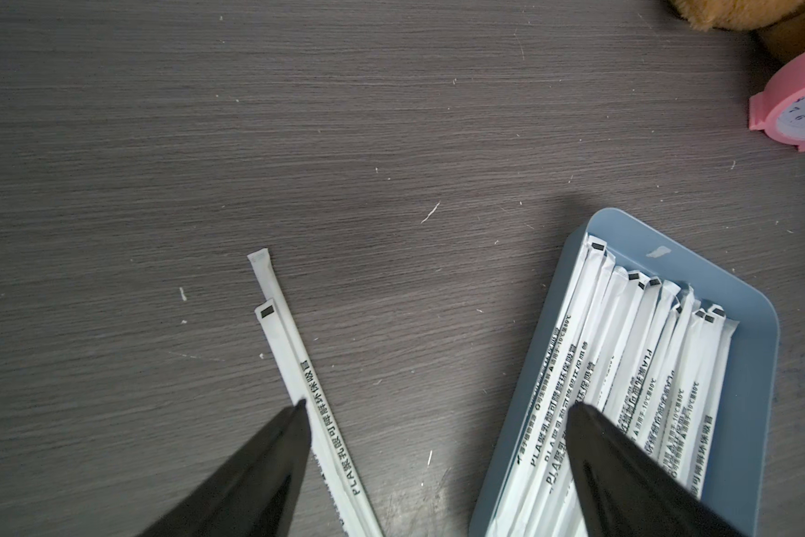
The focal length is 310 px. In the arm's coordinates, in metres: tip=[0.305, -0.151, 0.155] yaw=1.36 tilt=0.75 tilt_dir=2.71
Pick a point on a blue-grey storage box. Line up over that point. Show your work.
Blue-grey storage box: at (747, 367)
Where the gripper would land: (394, 375)
Gap right in the picture ≈ 0.290 m
Gap up in the picture ≈ 0.000 m
Picture right, in the arm's axes = (cos(yaw), sin(yaw)) = (cos(1.36), sin(1.36)) = (0.209, 0.978)
Picture up, in the arm's axes = (-sin(yaw), cos(yaw)) = (-0.978, 0.209)
Move = gap right × picture right + gap up × picture up = 0.290 × (0.209, 0.978) + 0.000 × (-0.978, 0.209) = (0.061, 0.284) m
Goal = tip + move = (0.305, -0.151) + (0.061, 0.284) = (0.366, 0.133) m
Length of the move = √(0.061² + 0.284²) = 0.290 m
Lined up before moving (within 0.02 m)? 0.290 ≥ 0.02, so no
